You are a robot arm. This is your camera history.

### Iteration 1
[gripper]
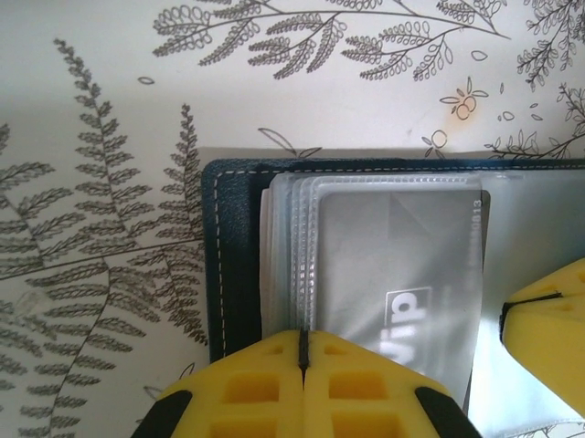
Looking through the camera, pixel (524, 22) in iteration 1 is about 119 mm away.
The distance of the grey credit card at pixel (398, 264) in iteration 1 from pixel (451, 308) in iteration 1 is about 26 mm.

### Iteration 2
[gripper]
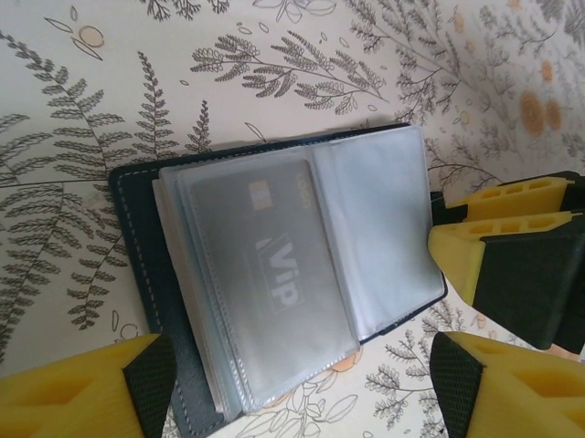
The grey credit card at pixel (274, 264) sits 142 mm from the camera.
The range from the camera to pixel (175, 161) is 135 mm.
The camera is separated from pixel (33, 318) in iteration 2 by 110 mm.
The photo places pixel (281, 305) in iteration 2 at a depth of 143 mm.
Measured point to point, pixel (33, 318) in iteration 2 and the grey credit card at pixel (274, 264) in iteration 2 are 81 mm apart.
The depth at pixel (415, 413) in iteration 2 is 196 mm.
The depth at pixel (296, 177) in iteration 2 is 151 mm.
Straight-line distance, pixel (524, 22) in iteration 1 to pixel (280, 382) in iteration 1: 137 mm.
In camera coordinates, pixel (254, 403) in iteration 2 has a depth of 131 mm.
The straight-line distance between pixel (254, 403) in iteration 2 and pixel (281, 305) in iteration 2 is 37 mm.
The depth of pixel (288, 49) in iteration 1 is 93 mm.
